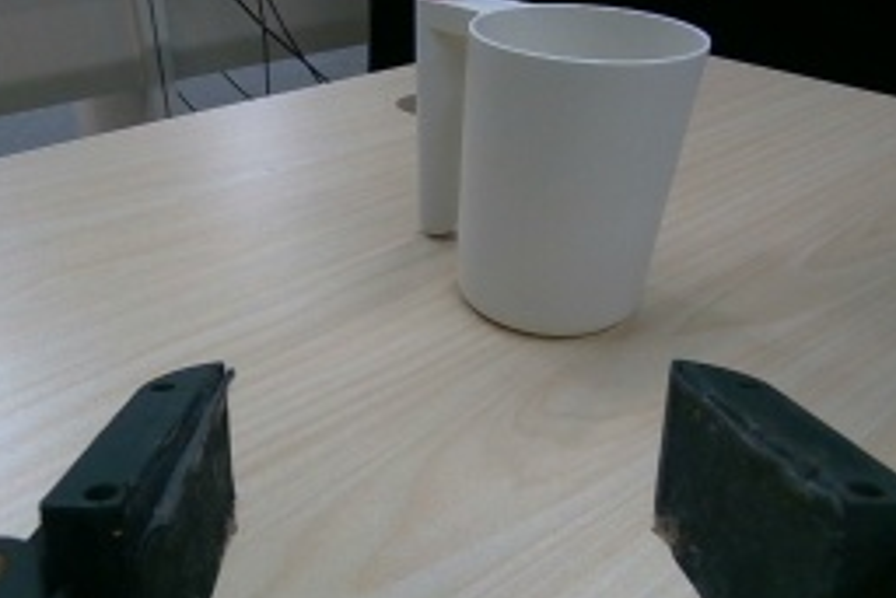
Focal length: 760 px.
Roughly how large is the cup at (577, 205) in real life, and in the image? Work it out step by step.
Actual size ≈ 11.7 cm
Edges: (569, 332), (590, 7)
Size in the image = √((590 - 569)² + (332 - 7)²) = 326 px
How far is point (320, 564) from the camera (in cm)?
19.3
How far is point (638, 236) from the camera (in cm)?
25.7
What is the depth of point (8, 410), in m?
0.241
